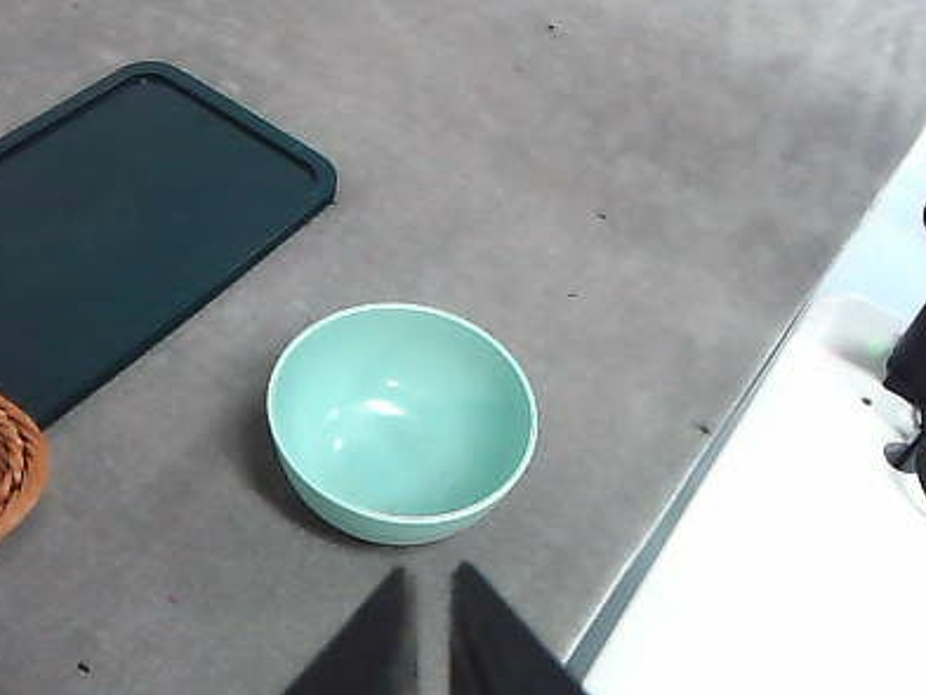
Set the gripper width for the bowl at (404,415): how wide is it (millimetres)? 117 millimetres.
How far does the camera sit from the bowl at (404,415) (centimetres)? 51.9 centimetres.
